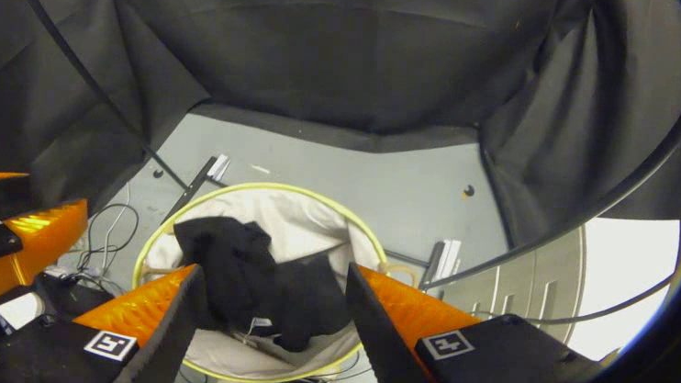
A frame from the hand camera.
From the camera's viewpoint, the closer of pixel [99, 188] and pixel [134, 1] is pixel [134, 1].
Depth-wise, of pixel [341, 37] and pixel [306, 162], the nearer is pixel [341, 37].
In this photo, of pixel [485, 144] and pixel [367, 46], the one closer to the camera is pixel [367, 46].
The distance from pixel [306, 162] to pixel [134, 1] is 0.859 meters.
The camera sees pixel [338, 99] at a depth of 0.917 meters.
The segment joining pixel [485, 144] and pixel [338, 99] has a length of 0.595 meters.
